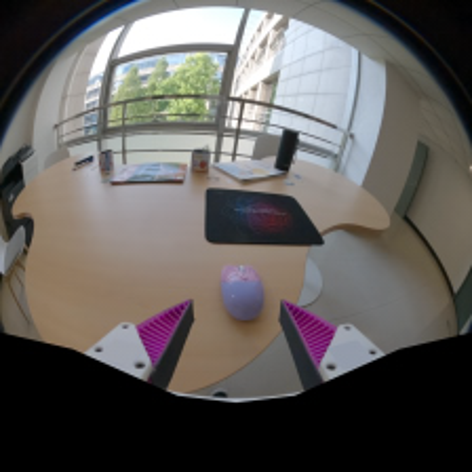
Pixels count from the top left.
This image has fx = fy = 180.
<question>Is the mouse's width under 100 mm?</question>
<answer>yep</answer>
